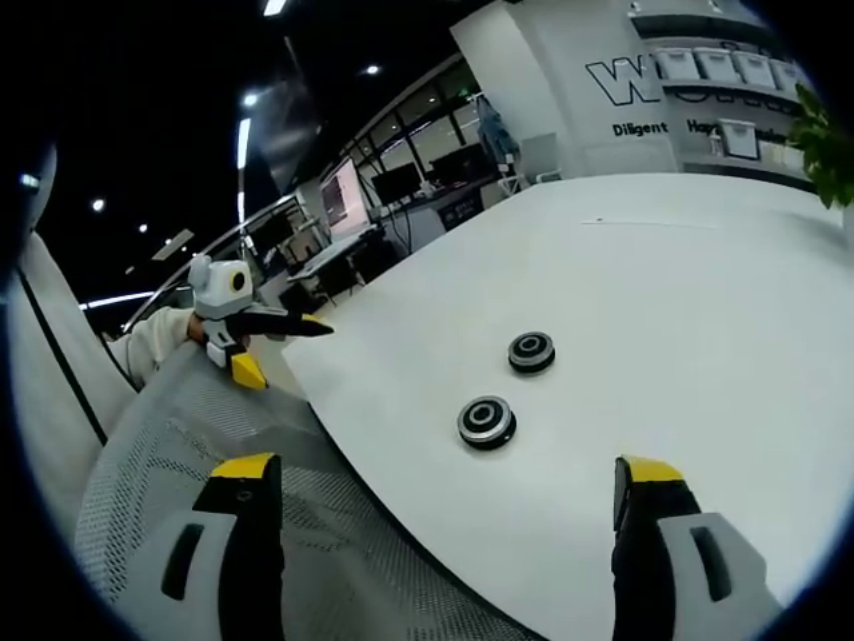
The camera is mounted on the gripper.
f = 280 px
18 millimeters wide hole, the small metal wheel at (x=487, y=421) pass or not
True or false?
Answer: False
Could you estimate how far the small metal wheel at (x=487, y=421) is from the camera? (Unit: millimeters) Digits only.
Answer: 195
